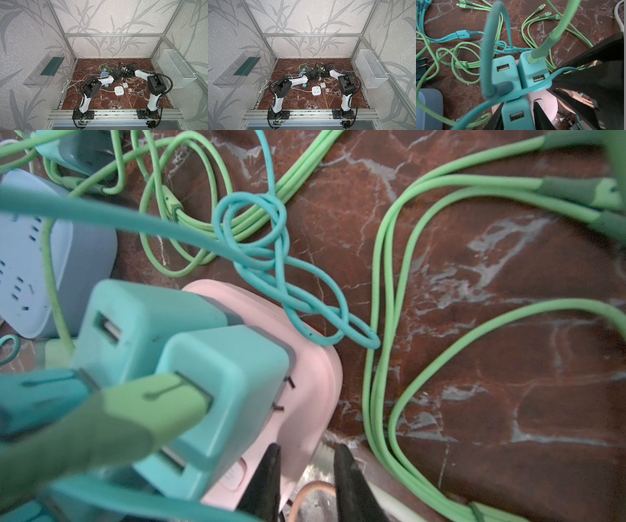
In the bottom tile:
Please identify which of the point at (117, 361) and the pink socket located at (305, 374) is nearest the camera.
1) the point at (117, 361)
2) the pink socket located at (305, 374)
1
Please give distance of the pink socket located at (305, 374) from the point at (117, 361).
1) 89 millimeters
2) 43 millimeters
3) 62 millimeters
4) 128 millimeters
3
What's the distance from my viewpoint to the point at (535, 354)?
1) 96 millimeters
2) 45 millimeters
1
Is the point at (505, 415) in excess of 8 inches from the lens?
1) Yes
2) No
2
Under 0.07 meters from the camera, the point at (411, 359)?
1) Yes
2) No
2
